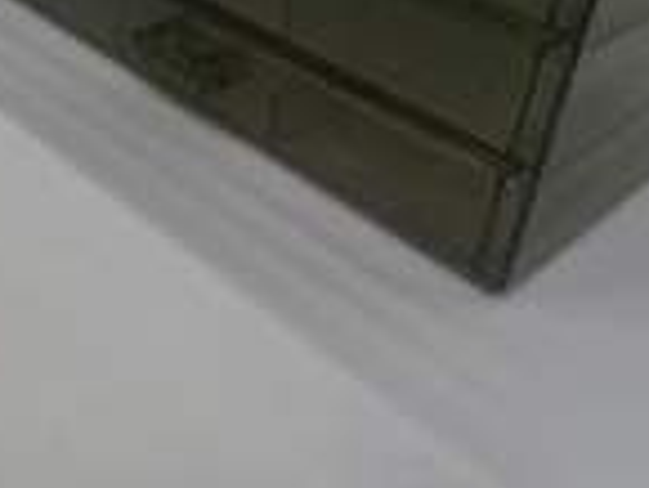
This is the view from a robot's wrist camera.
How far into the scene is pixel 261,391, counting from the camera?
Around 217 mm.
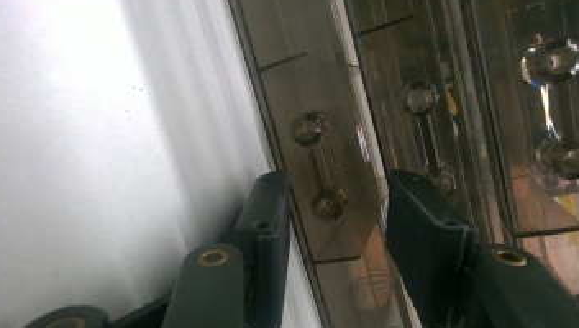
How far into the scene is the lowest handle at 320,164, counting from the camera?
Around 119 mm.
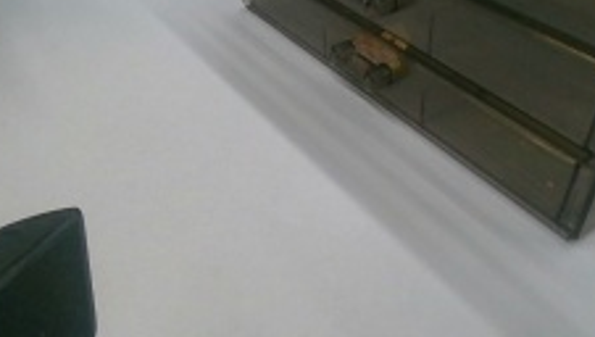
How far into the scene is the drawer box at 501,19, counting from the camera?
Around 188 mm.
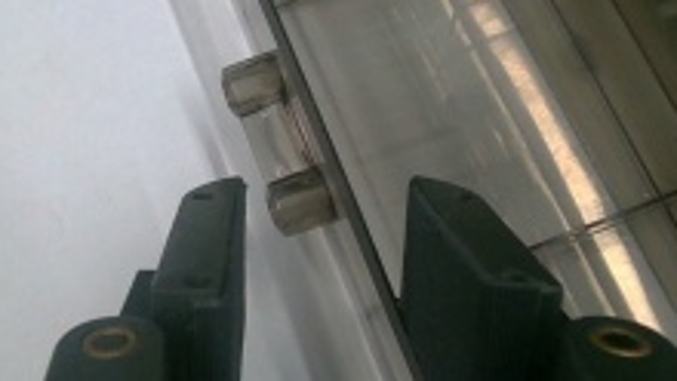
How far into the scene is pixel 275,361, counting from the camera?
Around 131 mm.
